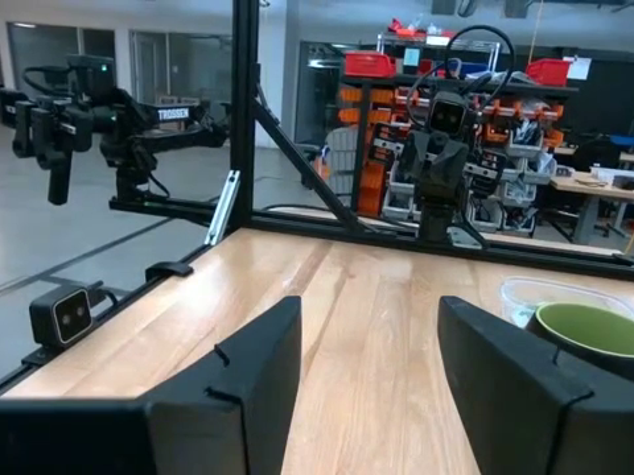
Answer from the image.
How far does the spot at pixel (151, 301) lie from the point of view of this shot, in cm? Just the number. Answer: 52.0
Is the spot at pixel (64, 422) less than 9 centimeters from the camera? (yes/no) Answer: yes
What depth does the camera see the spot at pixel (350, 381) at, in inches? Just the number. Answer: 15.7
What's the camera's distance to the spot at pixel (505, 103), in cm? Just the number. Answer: 210.6
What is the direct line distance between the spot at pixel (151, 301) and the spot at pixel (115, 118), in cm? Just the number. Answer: 39.6
